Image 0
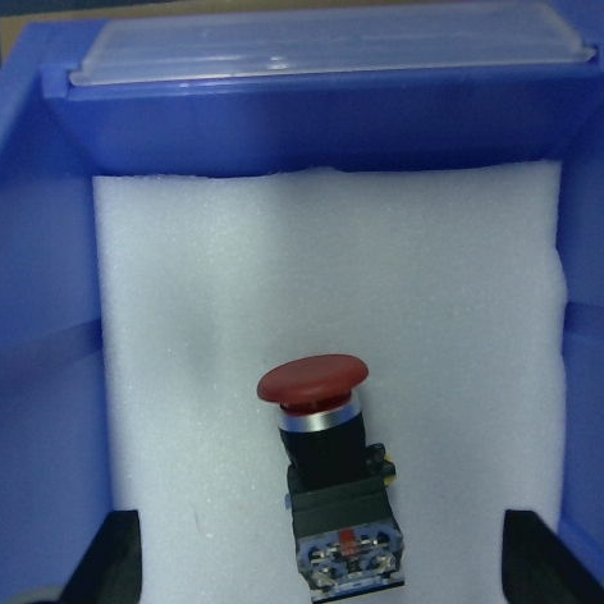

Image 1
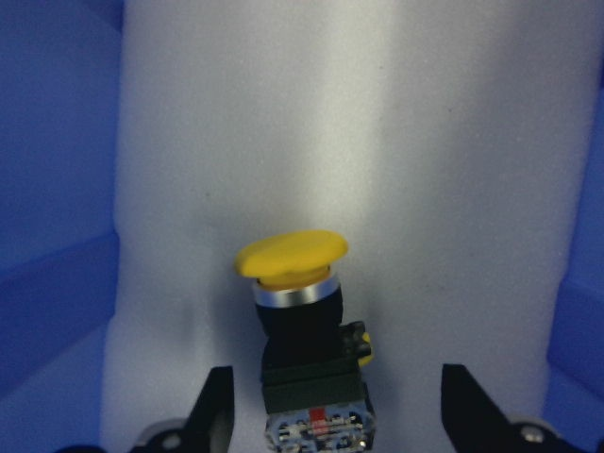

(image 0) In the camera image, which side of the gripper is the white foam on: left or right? right
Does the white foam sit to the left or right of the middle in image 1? right
